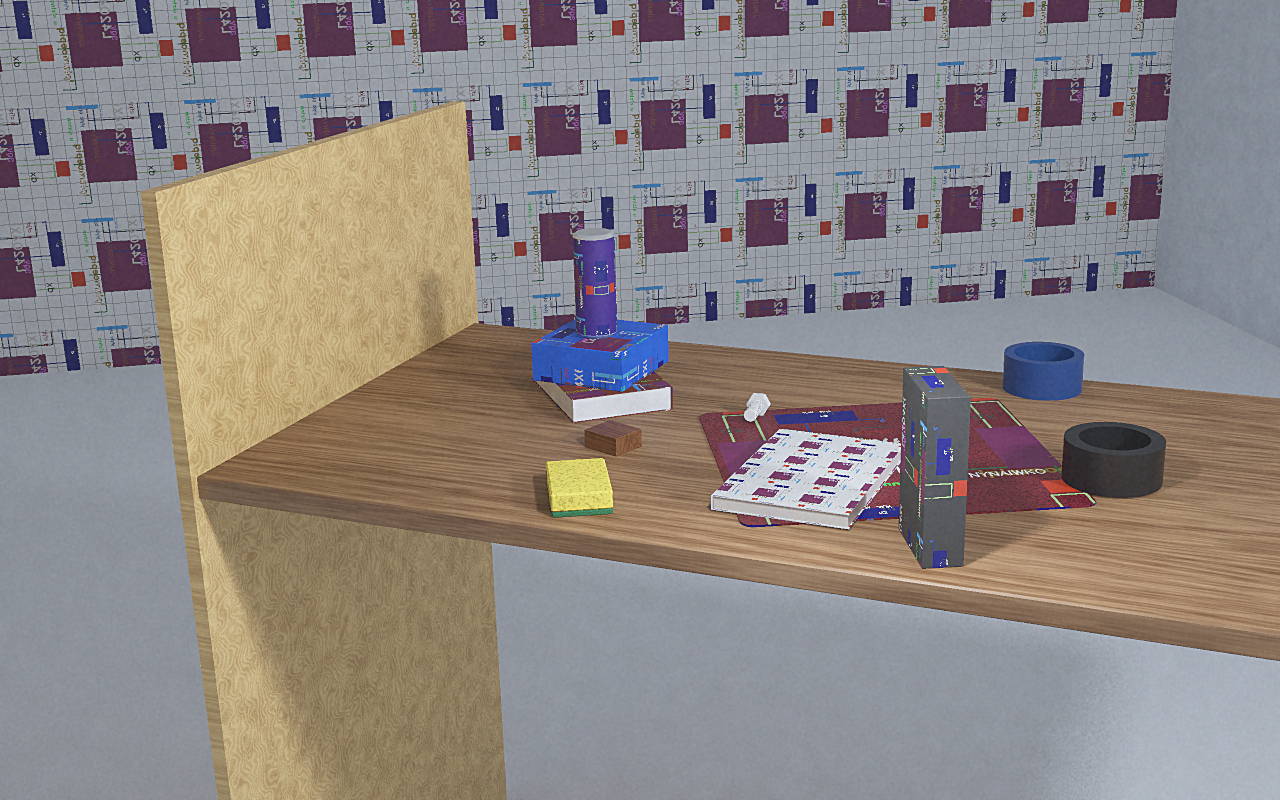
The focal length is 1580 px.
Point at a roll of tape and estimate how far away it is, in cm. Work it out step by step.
Pixel: (1043, 371)
Edges: (1003, 371), (1082, 371)
Span in pixels = 1082 - 1003 = 79 px
Real span ≈ 9.7 cm
Depth = focal length · real span / span in pixels = 1580 · 9.7 / 79 = 194.0 cm
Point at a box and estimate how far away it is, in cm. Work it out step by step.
Pixel: (600, 356)
Edges: (532, 354), (668, 356)
Span in pixels = √((668 - 532)² + (356 - 354)²) = 136 px
Real span ≈ 18.2 cm
Depth = focal length · real span / span in pixels = 1580 · 18.2 / 136 = 211.4 cm
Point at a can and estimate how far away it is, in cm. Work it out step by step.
Pixel: (595, 282)
Edges: (593, 228), (597, 338)
Span in pixels = √((597 - 593)² + (338 - 228)²) = 110 px
Real span ≈ 14.1 cm
Depth = focal length · real span / span in pixels = 1580 · 14.1 / 110 = 202.5 cm
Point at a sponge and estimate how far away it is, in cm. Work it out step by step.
Pixel: (579, 488)
Edges: (547, 489), (610, 485)
Span in pixels = √((610 - 547)² + (489 - 485)²) = 63 px
Real span ≈ 6.8 cm
Depth = focal length · real span / span in pixels = 1580 · 6.8 / 63 = 170.5 cm
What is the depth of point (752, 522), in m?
1.65
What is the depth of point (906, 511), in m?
1.59
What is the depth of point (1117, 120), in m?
5.52
